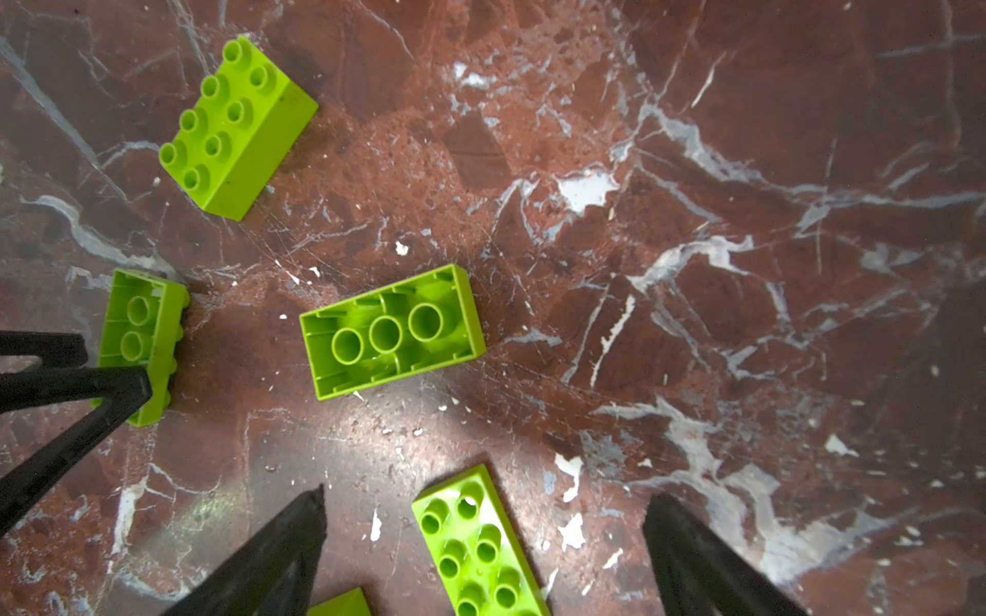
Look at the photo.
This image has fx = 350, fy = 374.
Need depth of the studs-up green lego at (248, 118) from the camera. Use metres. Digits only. 0.141
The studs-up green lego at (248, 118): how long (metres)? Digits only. 0.061
